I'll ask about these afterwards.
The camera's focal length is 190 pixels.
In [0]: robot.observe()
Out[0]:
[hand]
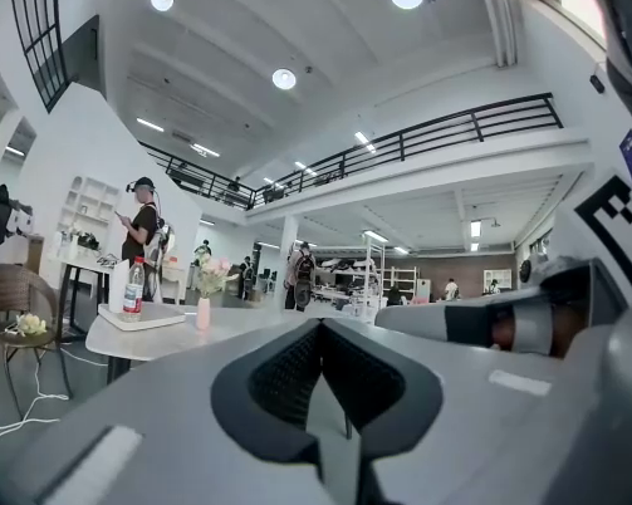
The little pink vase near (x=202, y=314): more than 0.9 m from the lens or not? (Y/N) N
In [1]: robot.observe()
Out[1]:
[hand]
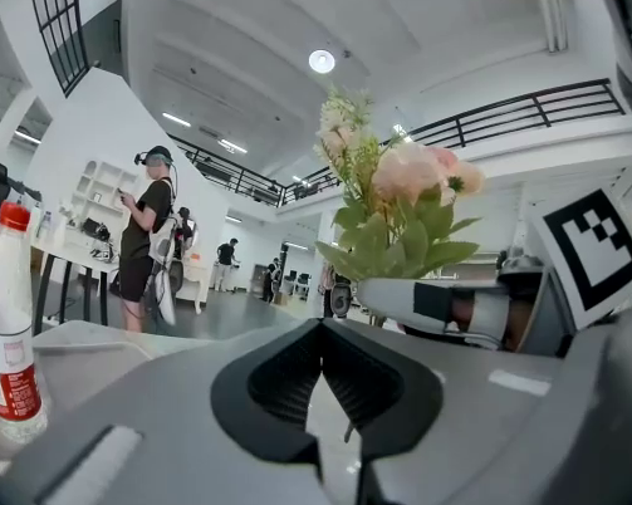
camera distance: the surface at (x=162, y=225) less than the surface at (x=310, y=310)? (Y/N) Y
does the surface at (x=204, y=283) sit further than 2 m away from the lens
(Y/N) Y
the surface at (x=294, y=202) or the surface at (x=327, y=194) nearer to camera surface at (x=327, y=194)
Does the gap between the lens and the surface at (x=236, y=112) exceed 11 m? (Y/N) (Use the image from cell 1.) N
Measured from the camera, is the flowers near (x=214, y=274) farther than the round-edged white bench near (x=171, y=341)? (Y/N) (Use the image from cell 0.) Y
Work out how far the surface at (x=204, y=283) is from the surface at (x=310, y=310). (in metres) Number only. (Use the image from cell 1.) 1.97
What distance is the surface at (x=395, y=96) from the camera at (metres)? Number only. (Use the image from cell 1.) 3.51
